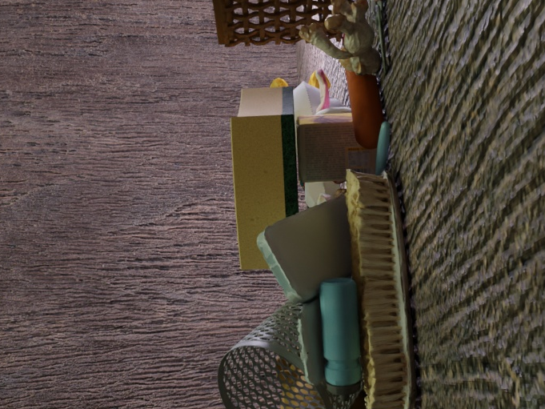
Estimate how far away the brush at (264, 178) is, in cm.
99.3
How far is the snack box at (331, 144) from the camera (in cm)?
99.8
